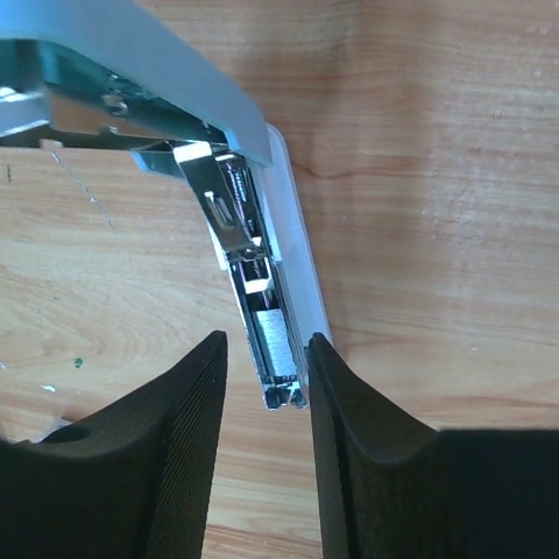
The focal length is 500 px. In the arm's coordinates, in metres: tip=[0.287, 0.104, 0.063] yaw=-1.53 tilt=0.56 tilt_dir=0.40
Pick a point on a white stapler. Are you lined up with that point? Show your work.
White stapler: at (76, 76)
Spot straight below the gripper: (280, 318)
Offset right in the picture ≈ -0.014 m
Offset up in the picture ≈ 0.072 m
Picture right, in the arm's axes = (cos(yaw), sin(yaw)) = (cos(-1.53), sin(-1.53)) = (0.041, -0.999)
Picture up, in the arm's axes = (-sin(yaw), cos(yaw)) = (0.999, 0.041)
Move = offset right × picture right + offset up × picture up = -0.014 × (0.041, -0.999) + 0.072 × (0.999, 0.041) = (0.071, 0.017) m
Target = tip + move = (0.287, 0.104) + (0.071, 0.017) = (0.358, 0.121) m
Length of the move = √(0.071² + 0.017²) = 0.073 m
Lined up (within 0.02 m)? 0.073 ≥ 0.02, so no
